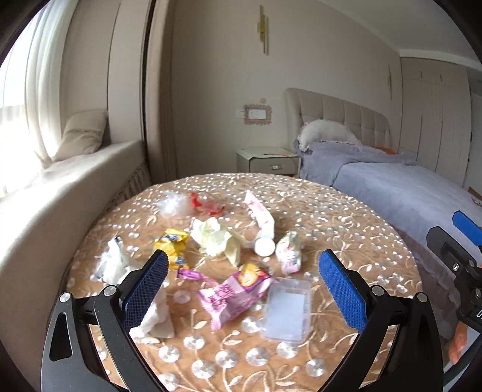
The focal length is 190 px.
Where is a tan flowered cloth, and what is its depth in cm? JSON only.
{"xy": [346, 229], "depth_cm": 38.1}
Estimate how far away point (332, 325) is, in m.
0.181
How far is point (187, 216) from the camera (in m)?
0.424
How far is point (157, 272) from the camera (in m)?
0.088
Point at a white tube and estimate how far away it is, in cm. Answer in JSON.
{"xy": [260, 216], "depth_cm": 37.3}
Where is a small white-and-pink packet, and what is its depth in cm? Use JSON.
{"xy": [288, 251], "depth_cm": 26.4}
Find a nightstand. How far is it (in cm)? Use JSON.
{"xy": [266, 160], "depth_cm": 145.2}
